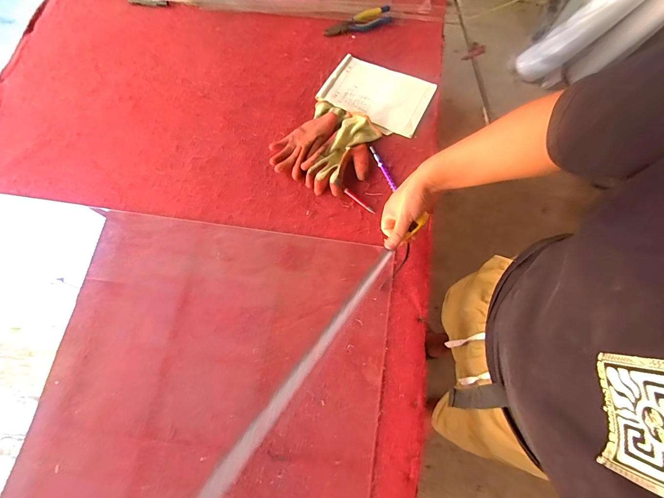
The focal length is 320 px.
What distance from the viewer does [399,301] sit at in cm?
65.3

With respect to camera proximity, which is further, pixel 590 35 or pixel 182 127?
pixel 590 35

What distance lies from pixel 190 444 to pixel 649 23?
271.4 centimetres

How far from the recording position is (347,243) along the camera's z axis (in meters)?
0.70

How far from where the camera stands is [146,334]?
661 millimetres

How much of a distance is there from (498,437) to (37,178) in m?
1.21

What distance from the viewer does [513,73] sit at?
2.06 meters

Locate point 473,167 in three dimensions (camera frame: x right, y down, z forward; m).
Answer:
(0.221, -0.127, 0.496)

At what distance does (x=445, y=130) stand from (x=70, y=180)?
72.97 inches

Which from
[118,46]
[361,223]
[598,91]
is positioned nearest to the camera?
[598,91]

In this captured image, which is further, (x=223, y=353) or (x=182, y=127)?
(x=182, y=127)

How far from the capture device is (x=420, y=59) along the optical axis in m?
0.88

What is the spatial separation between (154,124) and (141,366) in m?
0.60

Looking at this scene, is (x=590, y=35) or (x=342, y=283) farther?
(x=590, y=35)

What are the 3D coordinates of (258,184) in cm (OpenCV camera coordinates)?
(-17.7, -15.6, 76.6)

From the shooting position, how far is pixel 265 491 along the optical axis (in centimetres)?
56.1

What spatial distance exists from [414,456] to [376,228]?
444 mm

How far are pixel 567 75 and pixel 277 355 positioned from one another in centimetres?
242.2

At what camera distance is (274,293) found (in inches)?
26.69

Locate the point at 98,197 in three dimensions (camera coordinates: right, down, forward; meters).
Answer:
(-0.563, -0.124, 0.766)

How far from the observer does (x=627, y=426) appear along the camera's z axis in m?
0.24

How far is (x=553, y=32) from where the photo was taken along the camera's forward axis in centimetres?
169.9

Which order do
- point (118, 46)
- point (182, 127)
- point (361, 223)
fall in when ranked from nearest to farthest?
1. point (361, 223)
2. point (182, 127)
3. point (118, 46)
